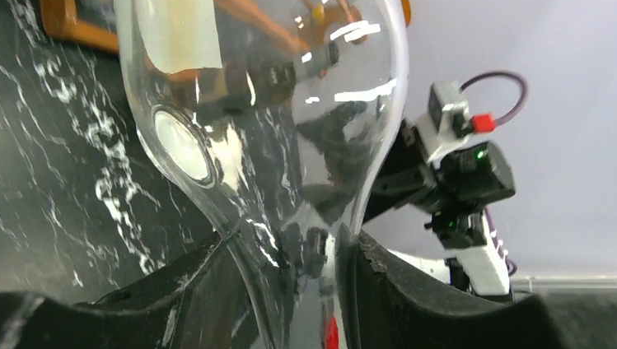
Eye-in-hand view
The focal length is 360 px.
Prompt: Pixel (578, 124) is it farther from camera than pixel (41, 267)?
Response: Yes

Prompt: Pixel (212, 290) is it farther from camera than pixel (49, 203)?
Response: No

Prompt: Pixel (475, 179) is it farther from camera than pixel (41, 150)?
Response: Yes

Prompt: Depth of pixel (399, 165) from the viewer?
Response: Around 37.7 centimeters

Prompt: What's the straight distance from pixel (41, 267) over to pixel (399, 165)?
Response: Around 36.4 centimeters

